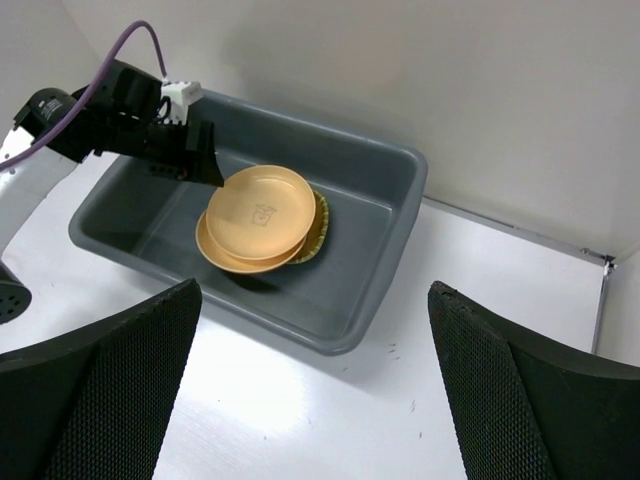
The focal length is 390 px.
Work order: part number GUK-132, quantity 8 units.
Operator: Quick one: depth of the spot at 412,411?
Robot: about 60.3 centimeters
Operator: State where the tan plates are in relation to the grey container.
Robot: Inside the grey container.
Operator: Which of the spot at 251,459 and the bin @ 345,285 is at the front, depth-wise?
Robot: the spot at 251,459
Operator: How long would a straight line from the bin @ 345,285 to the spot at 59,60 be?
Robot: about 78.8 centimeters
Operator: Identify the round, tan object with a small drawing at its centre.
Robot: It is a tan plate with a small drawing in the middle.
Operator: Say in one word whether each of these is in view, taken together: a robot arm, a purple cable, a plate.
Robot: Yes
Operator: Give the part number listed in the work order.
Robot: The part number listed is GUK-132.
